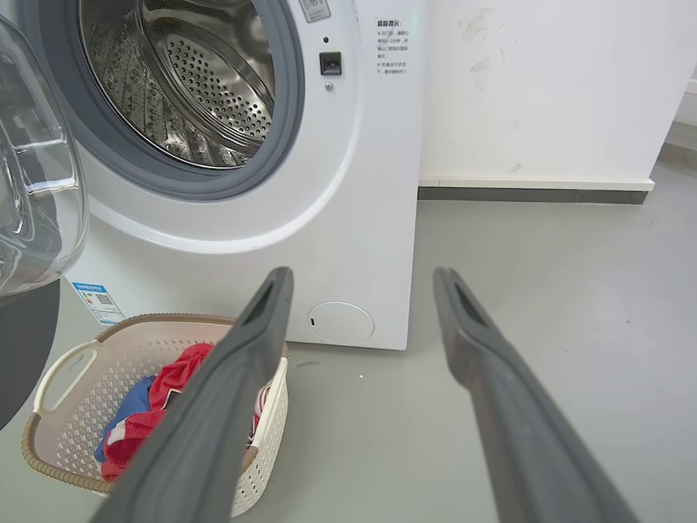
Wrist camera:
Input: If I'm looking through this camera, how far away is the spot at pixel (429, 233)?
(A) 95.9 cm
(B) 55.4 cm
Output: (A)
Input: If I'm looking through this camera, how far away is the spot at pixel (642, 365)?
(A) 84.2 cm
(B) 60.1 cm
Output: (B)
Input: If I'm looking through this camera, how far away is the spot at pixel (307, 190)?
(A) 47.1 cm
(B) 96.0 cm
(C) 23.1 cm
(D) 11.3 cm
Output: (A)
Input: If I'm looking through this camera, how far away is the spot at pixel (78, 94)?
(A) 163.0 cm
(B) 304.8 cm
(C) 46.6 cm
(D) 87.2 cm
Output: (C)
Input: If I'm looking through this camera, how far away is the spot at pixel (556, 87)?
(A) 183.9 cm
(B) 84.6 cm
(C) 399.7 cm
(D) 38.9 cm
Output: (B)
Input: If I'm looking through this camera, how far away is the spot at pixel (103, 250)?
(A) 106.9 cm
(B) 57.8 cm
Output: (B)
